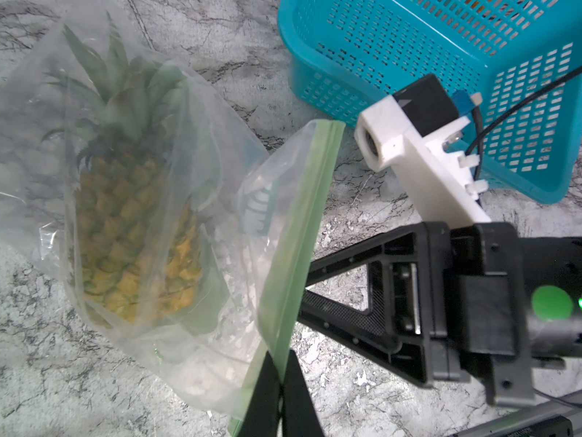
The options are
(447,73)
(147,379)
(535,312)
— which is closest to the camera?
(535,312)

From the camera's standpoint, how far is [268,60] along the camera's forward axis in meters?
0.307

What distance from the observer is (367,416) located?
310mm

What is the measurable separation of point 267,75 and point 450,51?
11.16 inches

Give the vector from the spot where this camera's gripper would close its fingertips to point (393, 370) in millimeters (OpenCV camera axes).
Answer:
(53, 15, 22)

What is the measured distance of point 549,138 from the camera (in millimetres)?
310

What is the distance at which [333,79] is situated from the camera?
0.717ft

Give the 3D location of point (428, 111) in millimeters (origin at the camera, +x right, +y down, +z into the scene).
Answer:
(78, -57, 146)

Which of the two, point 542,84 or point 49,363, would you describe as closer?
point 49,363

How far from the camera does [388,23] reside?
0.355 m

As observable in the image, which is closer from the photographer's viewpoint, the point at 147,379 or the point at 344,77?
the point at 344,77

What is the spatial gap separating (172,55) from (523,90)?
44.8cm

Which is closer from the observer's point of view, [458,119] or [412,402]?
[458,119]

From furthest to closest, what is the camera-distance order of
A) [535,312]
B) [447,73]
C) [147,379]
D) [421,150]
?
[447,73] > [147,379] > [421,150] > [535,312]

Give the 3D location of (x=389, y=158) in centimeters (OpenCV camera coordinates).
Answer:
(5.8, -3.4, 15.2)

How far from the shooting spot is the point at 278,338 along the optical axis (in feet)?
0.277

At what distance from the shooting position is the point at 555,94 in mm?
320

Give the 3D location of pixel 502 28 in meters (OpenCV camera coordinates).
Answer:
(0.285, -0.241, 0.354)

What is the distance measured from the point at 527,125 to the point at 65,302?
1.859 feet

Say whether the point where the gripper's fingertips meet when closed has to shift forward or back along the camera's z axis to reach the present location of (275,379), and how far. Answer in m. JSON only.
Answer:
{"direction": "back", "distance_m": 0.023}

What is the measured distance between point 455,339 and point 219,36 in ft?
1.142

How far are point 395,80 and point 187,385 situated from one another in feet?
1.438

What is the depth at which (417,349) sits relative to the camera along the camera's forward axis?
0.113 meters

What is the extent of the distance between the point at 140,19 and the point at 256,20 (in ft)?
0.438

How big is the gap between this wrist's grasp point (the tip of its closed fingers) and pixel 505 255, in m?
0.107

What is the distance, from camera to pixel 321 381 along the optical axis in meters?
0.075

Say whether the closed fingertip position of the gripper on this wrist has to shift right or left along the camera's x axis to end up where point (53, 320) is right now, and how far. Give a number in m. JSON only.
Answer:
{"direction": "left", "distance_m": 0.227}
